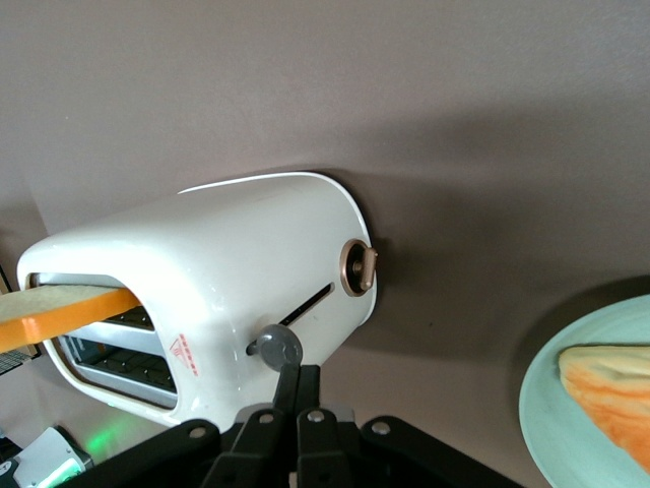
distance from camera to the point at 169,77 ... 363 mm
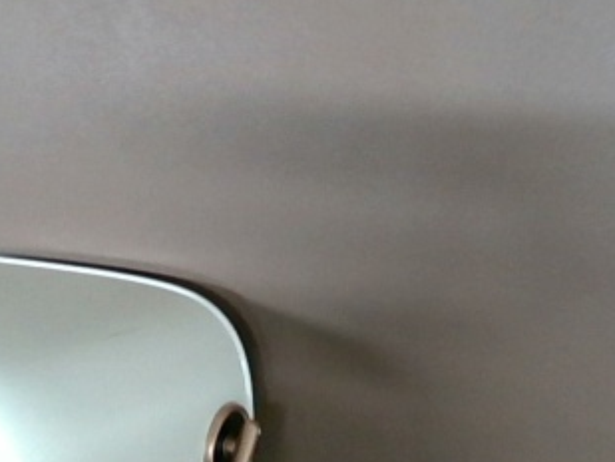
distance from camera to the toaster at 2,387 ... 281 mm
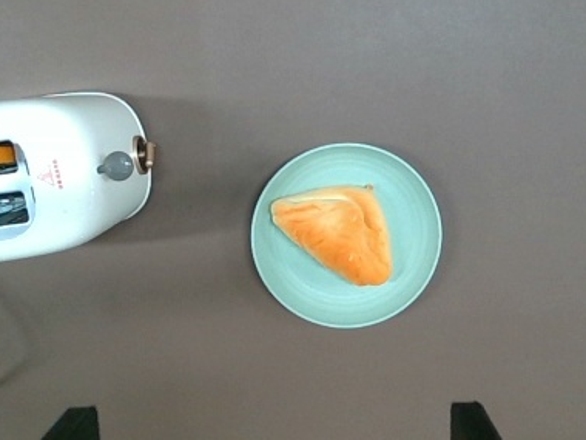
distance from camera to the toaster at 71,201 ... 485 mm
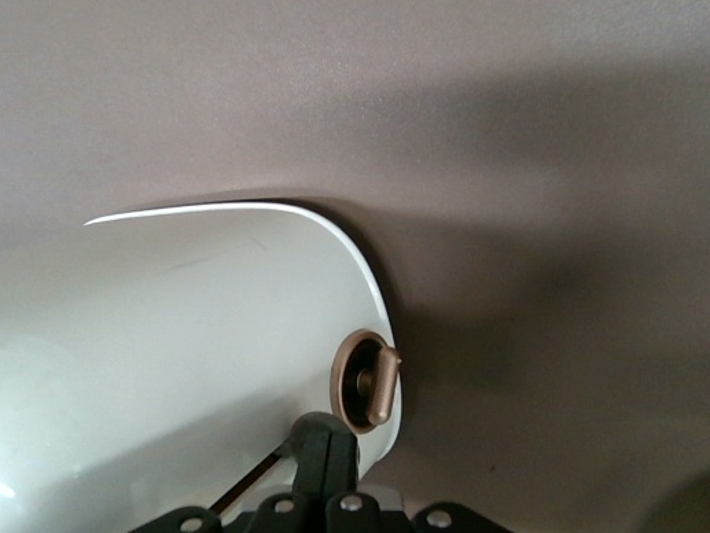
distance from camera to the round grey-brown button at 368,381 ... 206 mm
